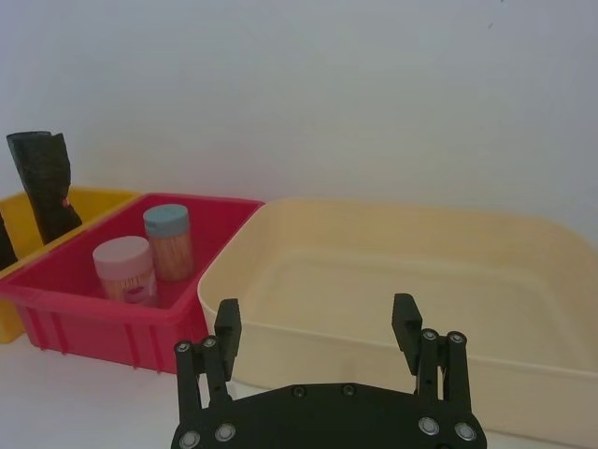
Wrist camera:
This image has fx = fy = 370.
**I want to know how far the point at (x=300, y=109) is from the camera.**
roughly 48.2 cm

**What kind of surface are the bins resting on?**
They are resting on a plain white surface.

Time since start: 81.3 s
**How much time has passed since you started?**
81.3 seconds have passed since I started.

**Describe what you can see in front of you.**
Past my black gripper there is a large, empty cream bin, with a red bin holding two lidded containers and a yellow bin with dark items to its left.

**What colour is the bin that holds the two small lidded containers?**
Red

